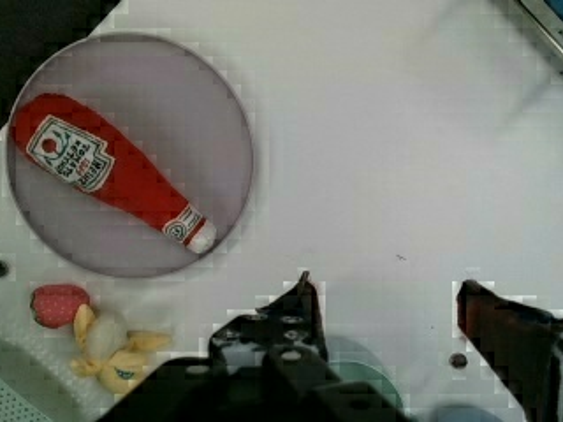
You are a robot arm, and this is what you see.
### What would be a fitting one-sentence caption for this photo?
A robot gripper hovers over a white surface with a toy-like ketchup bottle on a round plate and small toys nearby.

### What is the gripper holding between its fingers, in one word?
Nothing

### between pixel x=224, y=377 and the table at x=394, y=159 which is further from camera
The table at x=394, y=159

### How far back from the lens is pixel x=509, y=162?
59.6cm

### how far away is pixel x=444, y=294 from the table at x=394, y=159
15.8cm

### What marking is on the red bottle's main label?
Heinz Tomato Ketchup lettering with a tomato

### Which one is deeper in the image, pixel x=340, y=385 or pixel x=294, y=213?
Pixel x=294, y=213

